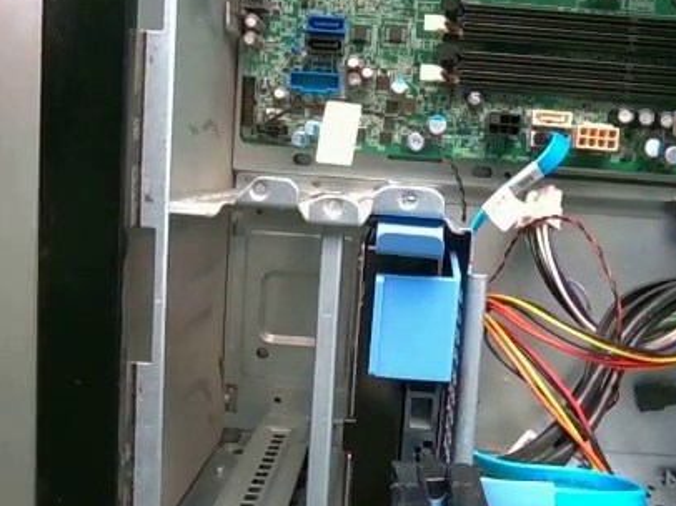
In this image, the depth of the spot at [550, 398] is roughly 24.6 cm.
Measured from the camera, the disk at pixel [413, 330] is 16.3 cm away.
As far as I can tell, the spot at [422, 415] is 17.2 cm from the camera.
